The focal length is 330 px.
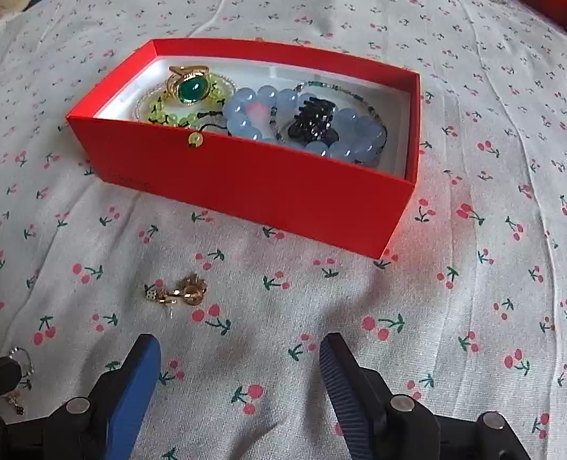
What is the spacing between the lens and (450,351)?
5.16 inches

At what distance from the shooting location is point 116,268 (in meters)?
0.159

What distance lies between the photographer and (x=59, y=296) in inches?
5.75

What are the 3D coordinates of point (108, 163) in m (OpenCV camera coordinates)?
(-0.102, -0.041, 0.173)

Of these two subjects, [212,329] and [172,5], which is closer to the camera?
[212,329]

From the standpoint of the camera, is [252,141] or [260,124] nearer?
[252,141]

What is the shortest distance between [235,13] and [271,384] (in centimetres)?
36.3

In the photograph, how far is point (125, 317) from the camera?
0.144 m

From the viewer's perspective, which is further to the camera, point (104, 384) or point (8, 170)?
point (8, 170)

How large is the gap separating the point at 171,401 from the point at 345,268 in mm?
102

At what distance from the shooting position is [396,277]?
0.501 feet

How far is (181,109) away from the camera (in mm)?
171

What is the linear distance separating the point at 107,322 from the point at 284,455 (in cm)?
10.5

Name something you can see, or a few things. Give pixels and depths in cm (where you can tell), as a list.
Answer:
- green stone [189,88]: 16.8 cm
- yellow-green bead bracelet [164,115]
- blue bead bracelet [267,108]
- open red box [252,184]: 14.8 cm

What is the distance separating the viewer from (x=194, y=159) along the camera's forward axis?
146mm

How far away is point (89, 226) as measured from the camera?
6.75 inches

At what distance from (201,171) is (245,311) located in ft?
0.227

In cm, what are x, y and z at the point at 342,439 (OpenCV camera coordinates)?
(2.7, 8.3, 11.2)
